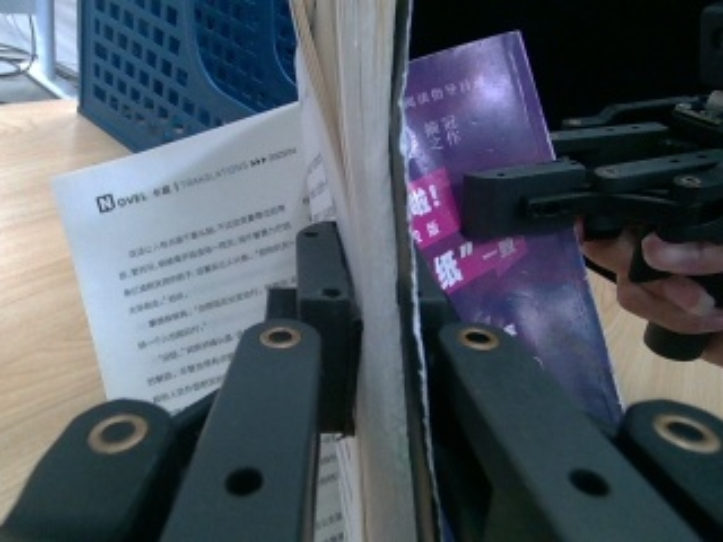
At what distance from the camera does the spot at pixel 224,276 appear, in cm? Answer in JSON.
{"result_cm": 15.2}
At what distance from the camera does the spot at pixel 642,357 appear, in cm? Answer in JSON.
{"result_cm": 41.2}
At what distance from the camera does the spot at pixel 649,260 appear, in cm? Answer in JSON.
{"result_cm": 18.7}
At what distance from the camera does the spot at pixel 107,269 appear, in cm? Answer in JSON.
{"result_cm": 14.8}
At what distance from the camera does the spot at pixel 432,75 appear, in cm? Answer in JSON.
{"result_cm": 17.3}
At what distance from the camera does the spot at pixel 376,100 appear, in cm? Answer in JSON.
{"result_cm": 7.9}
